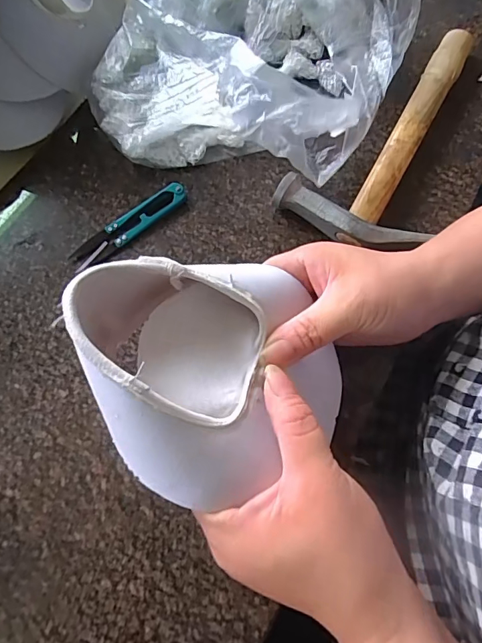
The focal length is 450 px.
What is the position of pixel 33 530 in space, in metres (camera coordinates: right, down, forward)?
(-0.126, 0.123, 0.302)

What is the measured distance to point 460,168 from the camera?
34.8 cm

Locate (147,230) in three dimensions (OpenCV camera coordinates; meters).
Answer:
(-0.074, -0.074, 0.349)

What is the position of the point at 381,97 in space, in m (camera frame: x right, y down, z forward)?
(0.112, -0.180, 0.331)

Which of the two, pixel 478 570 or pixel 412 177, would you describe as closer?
pixel 478 570

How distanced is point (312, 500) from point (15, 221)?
0.992ft

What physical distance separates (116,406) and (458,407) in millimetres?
193

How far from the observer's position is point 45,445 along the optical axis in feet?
1.03

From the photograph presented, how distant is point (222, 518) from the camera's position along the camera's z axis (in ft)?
0.75

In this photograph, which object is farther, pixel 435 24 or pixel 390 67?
pixel 435 24

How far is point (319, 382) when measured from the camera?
0.946 feet

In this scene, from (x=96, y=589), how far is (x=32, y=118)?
0.35m

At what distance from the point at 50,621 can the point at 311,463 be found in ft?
0.61

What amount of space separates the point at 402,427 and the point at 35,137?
0.39 meters

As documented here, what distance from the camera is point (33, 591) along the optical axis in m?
0.29

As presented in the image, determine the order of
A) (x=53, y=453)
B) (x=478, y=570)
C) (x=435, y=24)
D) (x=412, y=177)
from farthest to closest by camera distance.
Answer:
(x=435, y=24) > (x=412, y=177) > (x=53, y=453) > (x=478, y=570)

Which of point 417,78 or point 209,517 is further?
point 417,78

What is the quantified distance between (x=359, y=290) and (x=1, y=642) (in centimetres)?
28.2

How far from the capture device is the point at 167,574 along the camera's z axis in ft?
0.95

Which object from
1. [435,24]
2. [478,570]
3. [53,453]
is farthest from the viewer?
[435,24]

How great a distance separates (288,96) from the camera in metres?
0.27

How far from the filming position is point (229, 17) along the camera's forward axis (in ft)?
1.19

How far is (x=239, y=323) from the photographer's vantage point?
0.854 ft
